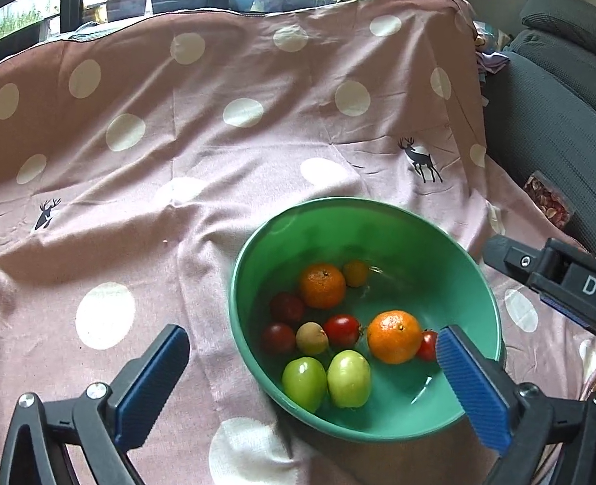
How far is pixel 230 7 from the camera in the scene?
88.0 centimetres

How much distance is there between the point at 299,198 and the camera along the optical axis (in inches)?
13.79

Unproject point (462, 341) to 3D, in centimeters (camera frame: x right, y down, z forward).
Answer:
(5.7, 3.4, 8.7)

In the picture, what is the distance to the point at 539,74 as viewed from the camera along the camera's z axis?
487 millimetres

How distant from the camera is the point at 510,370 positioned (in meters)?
0.237

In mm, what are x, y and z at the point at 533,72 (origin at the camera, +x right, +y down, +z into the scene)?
(611, -455, 496)

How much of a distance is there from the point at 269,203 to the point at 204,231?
10.6 centimetres

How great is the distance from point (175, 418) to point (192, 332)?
0.071 meters

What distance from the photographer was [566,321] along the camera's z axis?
11.45 inches

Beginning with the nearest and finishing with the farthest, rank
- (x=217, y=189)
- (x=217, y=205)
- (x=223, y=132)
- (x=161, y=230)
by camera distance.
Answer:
(x=161, y=230) → (x=217, y=205) → (x=217, y=189) → (x=223, y=132)

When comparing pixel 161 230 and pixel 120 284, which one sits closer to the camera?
pixel 120 284

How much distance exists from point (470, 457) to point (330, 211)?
0.851 ft

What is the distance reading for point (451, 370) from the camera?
0.089m

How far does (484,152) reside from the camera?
517mm

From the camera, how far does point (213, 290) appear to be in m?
0.231

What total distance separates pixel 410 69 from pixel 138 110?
1.585ft

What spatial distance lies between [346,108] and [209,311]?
422 millimetres

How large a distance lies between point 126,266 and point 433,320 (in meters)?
0.303

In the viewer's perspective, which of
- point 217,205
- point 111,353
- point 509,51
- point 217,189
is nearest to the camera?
point 111,353

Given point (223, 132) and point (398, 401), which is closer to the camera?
point (398, 401)

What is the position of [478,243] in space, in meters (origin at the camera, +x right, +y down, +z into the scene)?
(0.250, 0.002, 0.357)

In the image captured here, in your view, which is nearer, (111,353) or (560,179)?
(111,353)

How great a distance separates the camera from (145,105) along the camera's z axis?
0.400 metres
